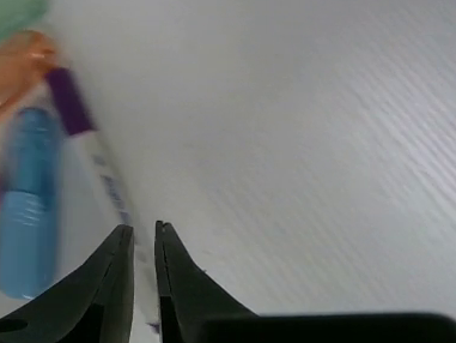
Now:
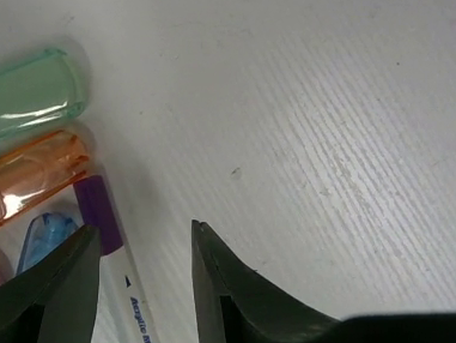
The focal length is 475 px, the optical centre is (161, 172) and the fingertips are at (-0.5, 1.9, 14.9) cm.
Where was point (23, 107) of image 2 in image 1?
out of view
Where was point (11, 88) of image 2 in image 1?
out of view
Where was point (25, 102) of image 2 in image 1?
out of view
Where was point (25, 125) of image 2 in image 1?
out of view
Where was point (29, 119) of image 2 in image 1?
[1, 24]
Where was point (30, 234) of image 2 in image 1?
[13, 128]
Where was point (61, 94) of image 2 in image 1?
out of view
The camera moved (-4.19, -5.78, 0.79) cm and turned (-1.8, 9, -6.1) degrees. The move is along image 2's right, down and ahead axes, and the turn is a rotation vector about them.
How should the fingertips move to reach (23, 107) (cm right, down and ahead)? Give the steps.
In image 1: out of view, so can't triangulate
Estimated depth ≈ 17.4 cm
Right of the camera = (x - centre x) * depth / focal length = (23 - 161) * 17.4 / 475 = -5.1 cm
Down from the camera = (y - centre y) * depth / focal length = (107 - 172) * 17.4 / 475 = -2.4 cm
From the fingertips = (right, down, depth) - fingertips = (-5.1, -2.4, 17.4) - (-0.5, 1.9, 14.9) = (-4.6, -4.3, 2.5) cm
Would the fingertips close on that exact spot? no
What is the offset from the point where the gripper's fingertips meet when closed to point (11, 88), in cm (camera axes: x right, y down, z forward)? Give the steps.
In image 1: out of view, so can't triangulate
Estimated depth ≈ 17.3 cm
Right of the camera = (x - centre x) * depth / focal length = (11 - 161) * 17.3 / 475 = -5.5 cm
Down from the camera = (y - centre y) * depth / focal length = (88 - 172) * 17.3 / 475 = -3.1 cm
From the fingertips = (right, down, depth) - fingertips = (-5.5, -3.1, 17.3) - (-0.5, 1.9, 14.9) = (-5.0, -5.0, 2.4) cm
Would the fingertips close on that exact spot? no
